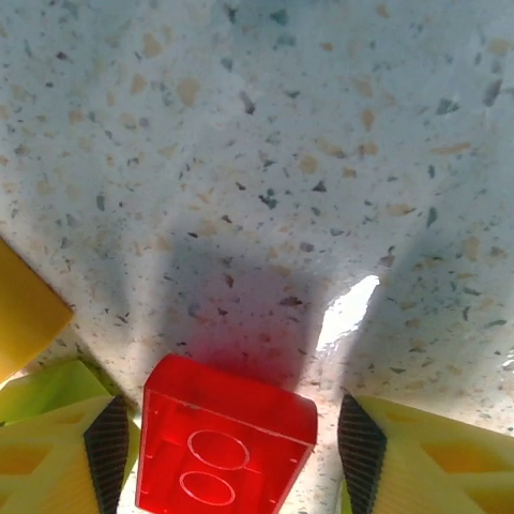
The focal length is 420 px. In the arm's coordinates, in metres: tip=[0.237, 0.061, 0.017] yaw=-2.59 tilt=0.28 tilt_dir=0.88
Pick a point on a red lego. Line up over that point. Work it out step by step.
Red lego: pixel (223, 439)
Going straight down, the gripper lands at: (232, 416)
Error right in the image ≈ 0.000 m
Error up in the image ≈ 0.000 m
Image right, in the arm's axes = (cos(yaw), sin(yaw)) = (cos(-2.59), sin(-2.59)) = (-0.852, -0.524)
Image up, in the arm's axes = (-sin(yaw), cos(yaw)) = (0.524, -0.852)
Move = error right × image right + error up × image up = 0.000 × (-0.852, -0.524) + 0.000 × (0.524, -0.852) = (0.000, 0.000) m
Target = tip + move = (0.237, 0.061) + (0.000, 0.000) = (0.237, 0.061) m
Distance to move = √(0.000² + 0.000²) = 0.000 m
Lined up before moving (within 0.02 m)? 0.000 < 0.02, so yes
